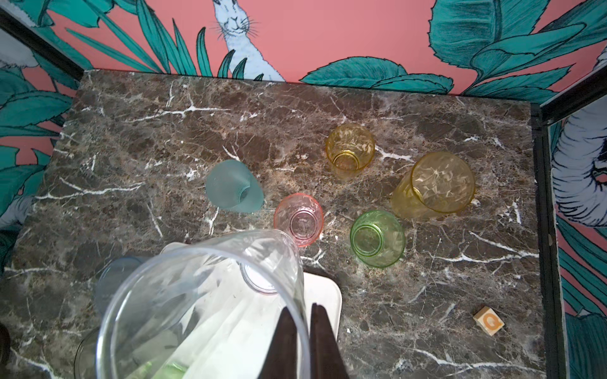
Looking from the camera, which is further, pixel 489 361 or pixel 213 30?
pixel 213 30

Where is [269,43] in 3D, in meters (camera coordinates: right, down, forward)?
(-0.065, -0.297, 0.444)

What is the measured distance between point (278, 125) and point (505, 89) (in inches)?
19.13

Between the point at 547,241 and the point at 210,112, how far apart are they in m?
0.750

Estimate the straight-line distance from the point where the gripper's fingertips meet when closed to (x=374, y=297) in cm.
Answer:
35.6

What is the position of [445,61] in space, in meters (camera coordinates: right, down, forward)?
(0.282, -0.244, 0.413)

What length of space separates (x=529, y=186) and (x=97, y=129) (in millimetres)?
983

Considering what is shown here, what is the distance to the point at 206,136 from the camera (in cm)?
51.0

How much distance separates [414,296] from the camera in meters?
0.390

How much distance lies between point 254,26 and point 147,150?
36.7 cm

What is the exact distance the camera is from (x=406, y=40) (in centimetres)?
39.0

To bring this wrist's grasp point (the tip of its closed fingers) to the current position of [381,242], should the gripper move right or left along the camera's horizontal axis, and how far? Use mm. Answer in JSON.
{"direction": "right", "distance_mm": 157}

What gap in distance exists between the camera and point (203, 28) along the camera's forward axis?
437 mm

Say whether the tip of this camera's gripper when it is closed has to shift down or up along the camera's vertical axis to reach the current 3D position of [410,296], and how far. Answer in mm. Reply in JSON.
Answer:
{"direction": "down", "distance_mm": 122}

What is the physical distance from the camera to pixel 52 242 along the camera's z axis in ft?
1.630

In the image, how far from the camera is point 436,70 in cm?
43.4

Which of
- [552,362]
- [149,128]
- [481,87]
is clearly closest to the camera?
[552,362]

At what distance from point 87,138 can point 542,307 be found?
103.5cm

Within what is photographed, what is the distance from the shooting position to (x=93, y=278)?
0.467 meters

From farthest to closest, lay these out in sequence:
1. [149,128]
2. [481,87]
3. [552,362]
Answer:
[149,128]
[481,87]
[552,362]

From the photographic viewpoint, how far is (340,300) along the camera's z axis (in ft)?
1.280

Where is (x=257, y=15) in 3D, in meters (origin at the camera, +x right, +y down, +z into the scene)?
(-0.079, -0.312, 0.394)

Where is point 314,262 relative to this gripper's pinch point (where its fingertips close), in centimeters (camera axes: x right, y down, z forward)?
(2.8, 7.2, 32.8)

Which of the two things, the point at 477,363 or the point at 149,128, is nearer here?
the point at 477,363

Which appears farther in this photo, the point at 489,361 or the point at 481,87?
the point at 481,87

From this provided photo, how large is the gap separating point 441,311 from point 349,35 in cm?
50.1

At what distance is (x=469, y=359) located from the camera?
36.0 centimetres
